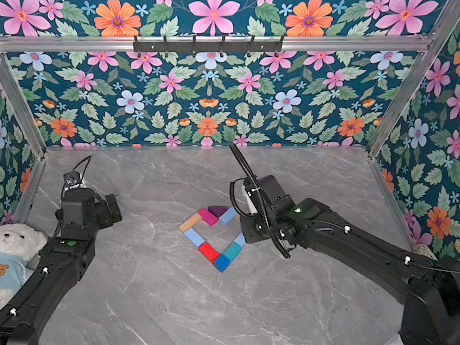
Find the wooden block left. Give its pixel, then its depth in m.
(195, 218), 1.029 m
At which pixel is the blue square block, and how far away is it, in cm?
(222, 262), 94.8 cm
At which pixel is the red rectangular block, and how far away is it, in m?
(207, 251), 0.985 m
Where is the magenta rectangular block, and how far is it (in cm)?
(206, 215), 103.8 cm
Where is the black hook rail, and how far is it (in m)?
(141, 43), 0.932 m
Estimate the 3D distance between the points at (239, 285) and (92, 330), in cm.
38.3
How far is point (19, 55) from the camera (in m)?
0.991
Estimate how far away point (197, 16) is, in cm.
90.5
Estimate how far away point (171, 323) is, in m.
0.859
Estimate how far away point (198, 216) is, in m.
1.031
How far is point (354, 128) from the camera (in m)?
1.210
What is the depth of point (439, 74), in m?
0.951
